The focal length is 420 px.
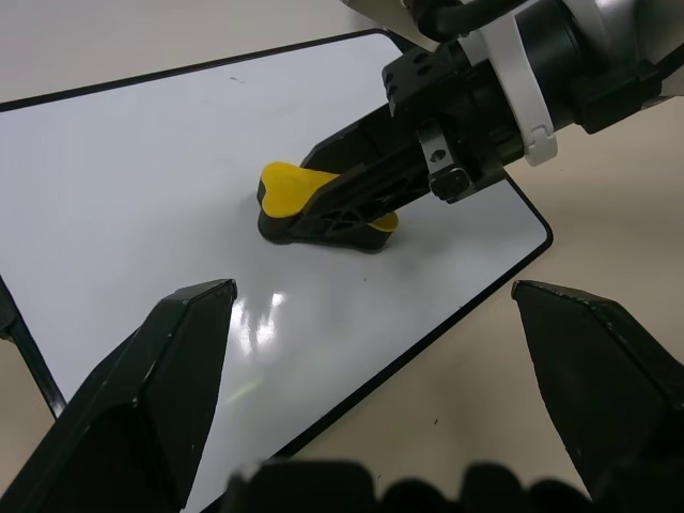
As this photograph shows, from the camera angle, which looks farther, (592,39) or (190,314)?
(592,39)

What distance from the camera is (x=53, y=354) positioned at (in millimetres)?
147

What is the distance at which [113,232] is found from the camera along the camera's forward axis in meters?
0.177

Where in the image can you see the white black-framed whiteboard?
(140, 172)

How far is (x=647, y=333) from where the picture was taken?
0.228 feet

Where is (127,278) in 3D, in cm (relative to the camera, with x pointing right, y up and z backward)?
(-8.7, -0.7, -17.0)

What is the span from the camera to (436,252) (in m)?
0.235

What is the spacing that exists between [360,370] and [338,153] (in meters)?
0.103

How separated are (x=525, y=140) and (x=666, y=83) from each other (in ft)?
0.153

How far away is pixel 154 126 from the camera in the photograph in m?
0.210

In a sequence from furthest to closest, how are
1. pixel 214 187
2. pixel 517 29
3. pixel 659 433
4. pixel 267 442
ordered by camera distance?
pixel 214 187, pixel 267 442, pixel 517 29, pixel 659 433

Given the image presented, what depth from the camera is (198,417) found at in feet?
0.251

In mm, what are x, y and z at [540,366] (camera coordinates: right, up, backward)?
(43, -23, -93)

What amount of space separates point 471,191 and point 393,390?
94mm

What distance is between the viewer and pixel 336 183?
0.594ft

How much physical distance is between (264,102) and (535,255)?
191 mm

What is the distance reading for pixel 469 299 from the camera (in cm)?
22.9

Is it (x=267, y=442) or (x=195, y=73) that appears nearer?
(x=267, y=442)
